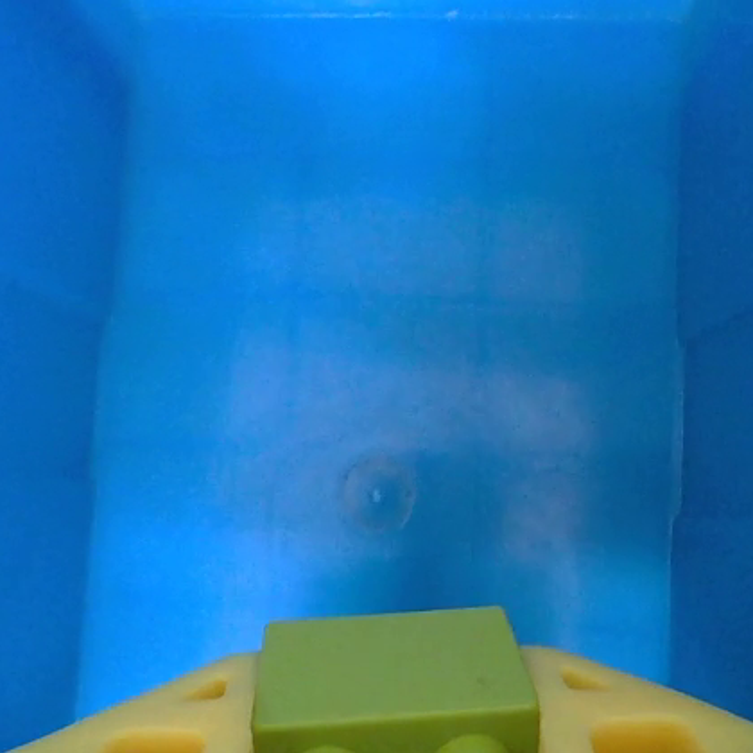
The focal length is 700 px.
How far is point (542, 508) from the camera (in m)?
0.15
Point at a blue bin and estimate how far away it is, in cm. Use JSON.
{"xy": [242, 311], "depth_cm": 15.6}
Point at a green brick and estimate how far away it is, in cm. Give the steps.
Position in the image: (409, 710)
Endpoints: (253, 730), (536, 730)
Span in the image = 536 - 253 = 283 px
Real span ≈ 2.8 cm
Depth = focal length * real span / span in the image = 700 * 2.8 / 283 = 6.9 cm
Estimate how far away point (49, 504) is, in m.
0.13
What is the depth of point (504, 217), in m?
0.15
